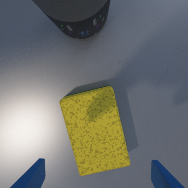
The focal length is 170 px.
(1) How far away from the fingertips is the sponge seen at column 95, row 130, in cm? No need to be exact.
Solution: 6 cm.
